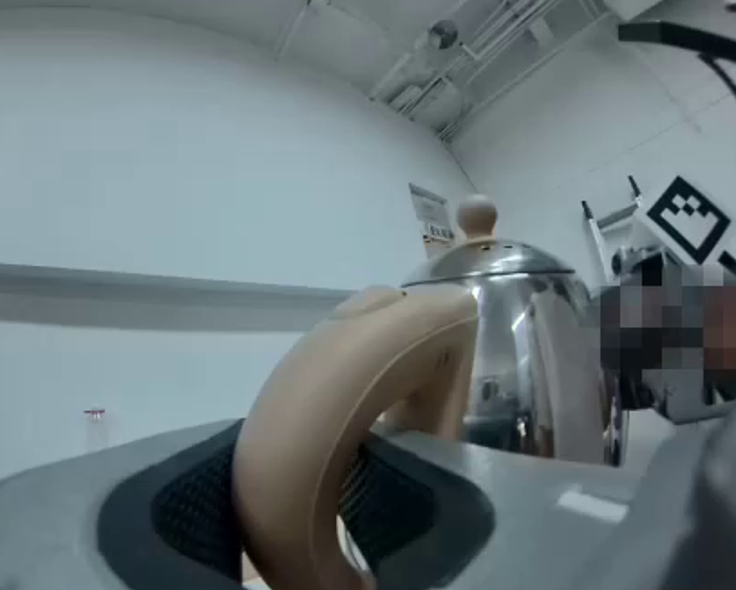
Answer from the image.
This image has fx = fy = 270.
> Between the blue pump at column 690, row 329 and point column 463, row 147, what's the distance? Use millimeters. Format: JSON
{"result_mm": null}
> camera to point column 320, row 145 distance pls
Use millimeters. Format: JSON
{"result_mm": 1329}
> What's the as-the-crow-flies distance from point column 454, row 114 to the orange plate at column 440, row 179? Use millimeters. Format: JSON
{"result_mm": null}
